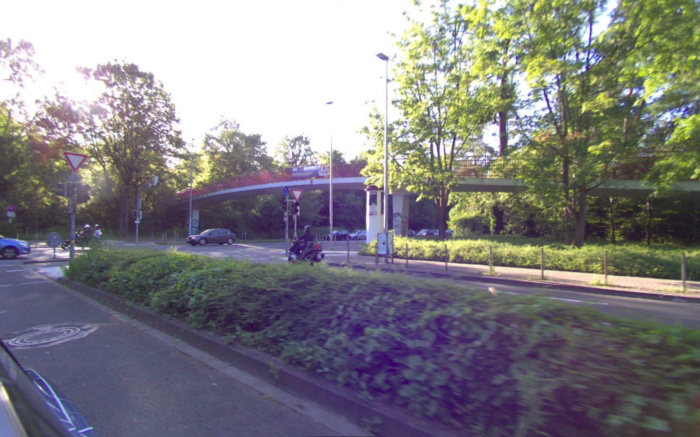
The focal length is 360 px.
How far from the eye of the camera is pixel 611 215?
84.6ft

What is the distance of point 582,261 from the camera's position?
12.5 metres

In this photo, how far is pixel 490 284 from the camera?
11.0 metres

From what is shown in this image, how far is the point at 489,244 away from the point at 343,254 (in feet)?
31.6

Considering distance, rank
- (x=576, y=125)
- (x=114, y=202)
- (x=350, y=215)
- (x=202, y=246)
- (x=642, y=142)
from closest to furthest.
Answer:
(x=642, y=142), (x=576, y=125), (x=202, y=246), (x=114, y=202), (x=350, y=215)

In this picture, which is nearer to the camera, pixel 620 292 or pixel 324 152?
pixel 620 292

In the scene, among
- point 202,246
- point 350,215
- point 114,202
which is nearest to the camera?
point 202,246

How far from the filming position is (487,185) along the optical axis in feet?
69.6

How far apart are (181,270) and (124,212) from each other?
42614 millimetres

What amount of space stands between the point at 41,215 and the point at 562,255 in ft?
186

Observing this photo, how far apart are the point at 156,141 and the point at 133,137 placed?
397cm

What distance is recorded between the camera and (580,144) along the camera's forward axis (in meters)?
13.1

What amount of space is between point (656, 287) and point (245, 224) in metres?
43.0

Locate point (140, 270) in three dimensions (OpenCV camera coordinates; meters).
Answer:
(-3.82, 0.98, 6.81)

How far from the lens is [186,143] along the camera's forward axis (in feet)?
145

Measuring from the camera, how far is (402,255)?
1736 centimetres

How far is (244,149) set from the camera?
195ft

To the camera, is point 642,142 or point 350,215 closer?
point 642,142

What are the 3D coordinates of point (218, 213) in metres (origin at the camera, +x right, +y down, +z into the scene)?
(-19.05, -0.55, 54.97)

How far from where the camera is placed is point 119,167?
4004 centimetres

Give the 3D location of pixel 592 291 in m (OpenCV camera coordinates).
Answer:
(6.31, 1.84, 9.25)

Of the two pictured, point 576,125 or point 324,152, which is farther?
point 324,152

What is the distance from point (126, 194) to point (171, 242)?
705cm
